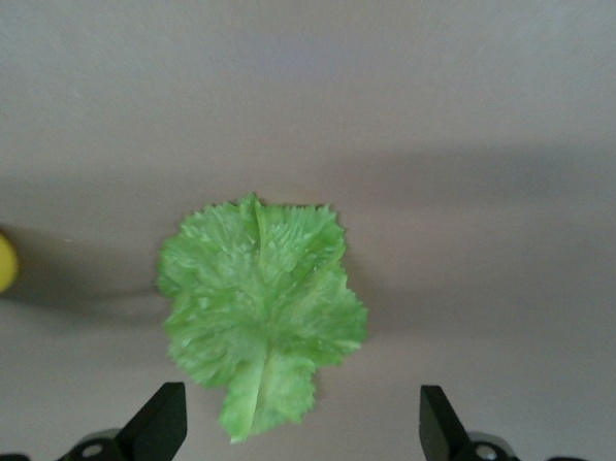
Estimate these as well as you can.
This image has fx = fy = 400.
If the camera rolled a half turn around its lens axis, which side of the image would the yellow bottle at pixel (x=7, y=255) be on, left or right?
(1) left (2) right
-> 2
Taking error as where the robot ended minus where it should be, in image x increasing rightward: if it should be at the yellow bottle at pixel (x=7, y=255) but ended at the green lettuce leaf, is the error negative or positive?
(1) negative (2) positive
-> 2
